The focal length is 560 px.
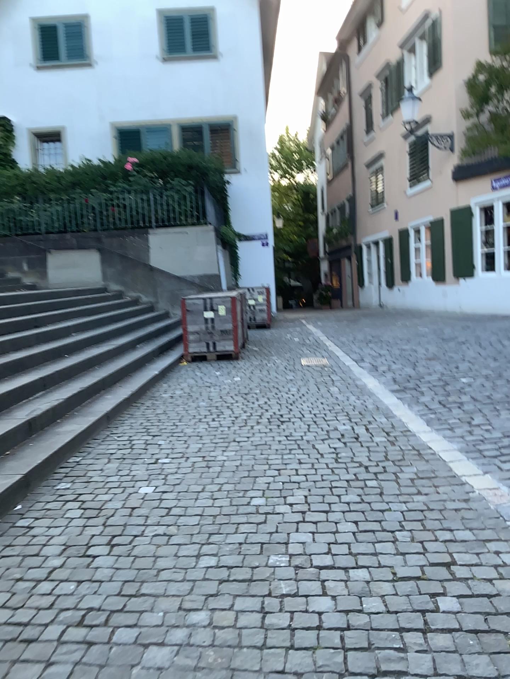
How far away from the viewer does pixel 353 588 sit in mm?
2252

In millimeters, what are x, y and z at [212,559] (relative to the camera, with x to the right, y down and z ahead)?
(-186, 1026, 2531)

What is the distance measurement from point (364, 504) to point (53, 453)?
2.18 m

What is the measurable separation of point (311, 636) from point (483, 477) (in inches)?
70.8

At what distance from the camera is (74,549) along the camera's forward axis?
268 centimetres

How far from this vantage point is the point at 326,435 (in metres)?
4.41

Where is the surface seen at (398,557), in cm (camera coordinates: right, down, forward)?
(64, 99, 248)

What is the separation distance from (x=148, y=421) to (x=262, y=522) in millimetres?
2240

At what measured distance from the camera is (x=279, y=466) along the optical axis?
374 cm

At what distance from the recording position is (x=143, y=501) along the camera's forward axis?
3.23 meters

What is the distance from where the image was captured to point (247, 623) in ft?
6.79

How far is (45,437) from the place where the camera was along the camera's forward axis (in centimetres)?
409

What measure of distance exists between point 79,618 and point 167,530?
0.74 meters

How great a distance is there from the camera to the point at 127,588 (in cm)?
233

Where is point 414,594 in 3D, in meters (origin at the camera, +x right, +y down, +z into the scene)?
(0.63, 1.02, 2.19)

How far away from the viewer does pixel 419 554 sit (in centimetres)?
250
